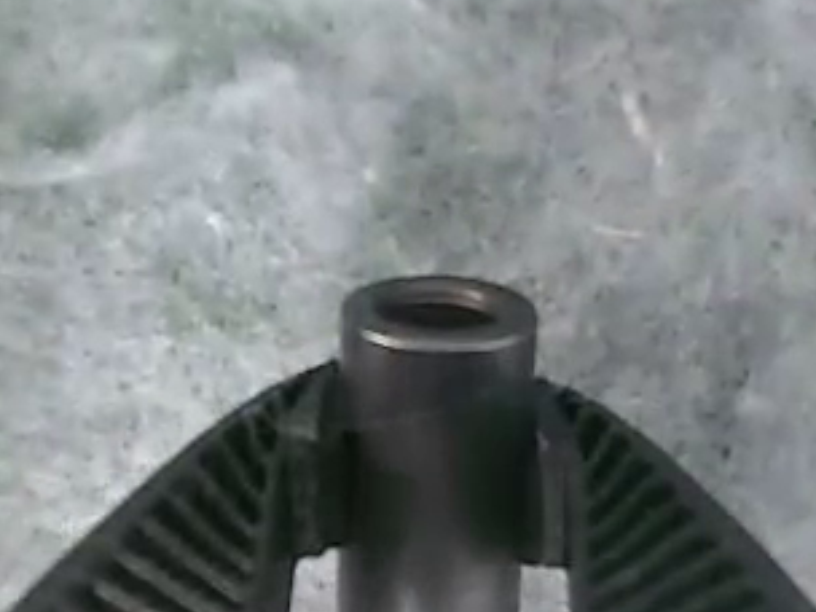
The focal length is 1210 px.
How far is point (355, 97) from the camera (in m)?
0.129
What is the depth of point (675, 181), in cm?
12.9
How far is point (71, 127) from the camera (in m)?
0.130
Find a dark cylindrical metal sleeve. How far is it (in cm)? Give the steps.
Location: (441, 390)
Edges: (353, 477), (528, 478)
Apparent size = sqrt((528 - 353)^2 + (478 - 477)^2) = 175 px
Real size ≈ 1.6 cm
Distance from the camera = focal length * real size / apparent size = 1210 * 1.6 / 175 = 11.1 cm
